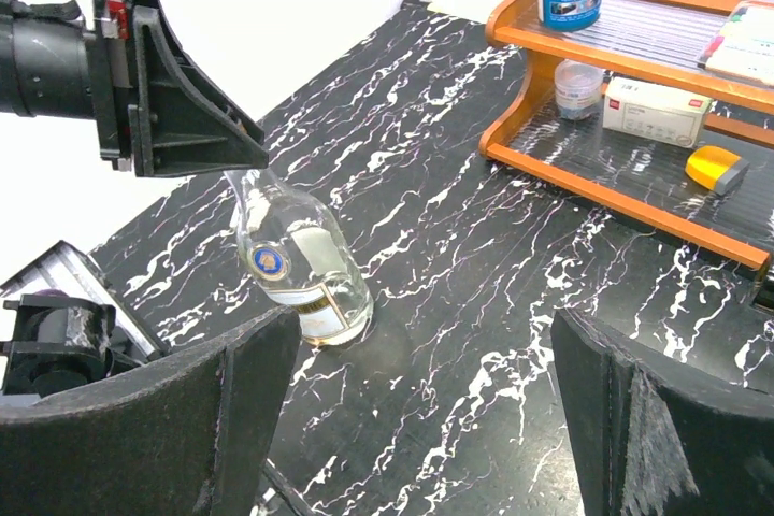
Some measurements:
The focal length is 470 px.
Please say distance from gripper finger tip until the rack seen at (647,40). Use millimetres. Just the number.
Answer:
436
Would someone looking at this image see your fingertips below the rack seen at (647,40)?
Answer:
yes
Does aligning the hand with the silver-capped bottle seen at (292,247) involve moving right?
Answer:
no
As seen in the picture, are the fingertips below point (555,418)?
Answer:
no
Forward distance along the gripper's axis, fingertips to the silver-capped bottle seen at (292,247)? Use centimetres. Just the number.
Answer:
17.3
